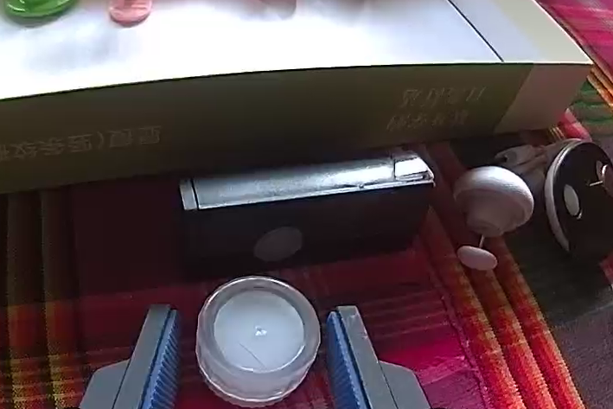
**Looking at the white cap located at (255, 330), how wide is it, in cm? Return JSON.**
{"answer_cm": 2.7}

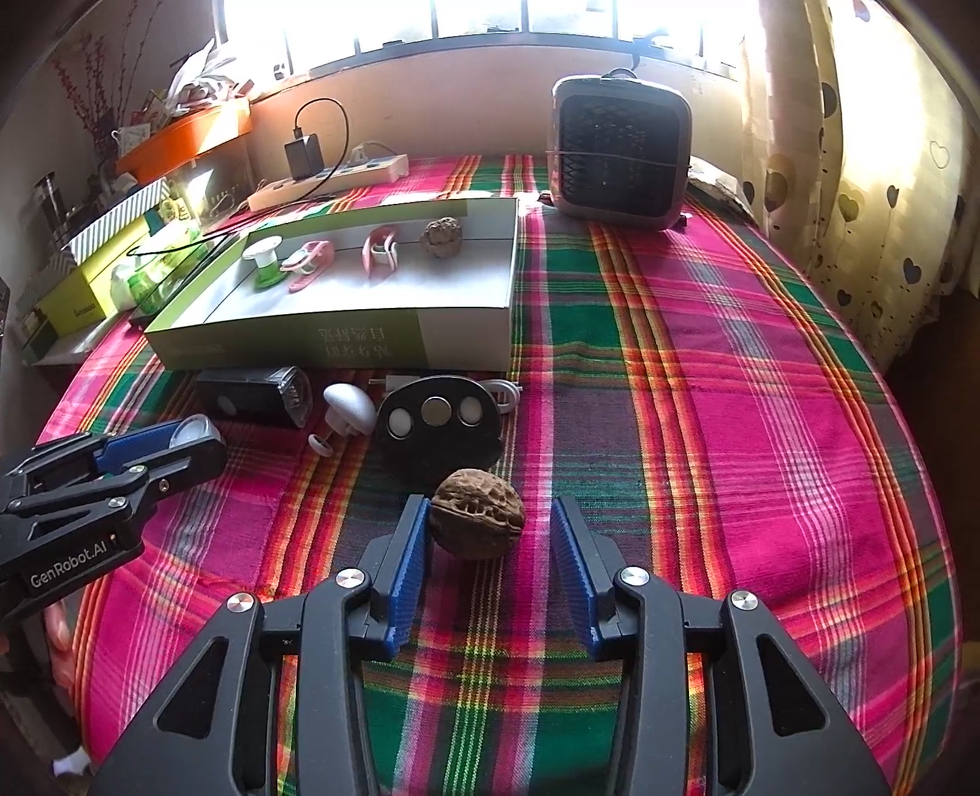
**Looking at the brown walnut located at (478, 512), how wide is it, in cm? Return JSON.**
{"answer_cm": 2.9}

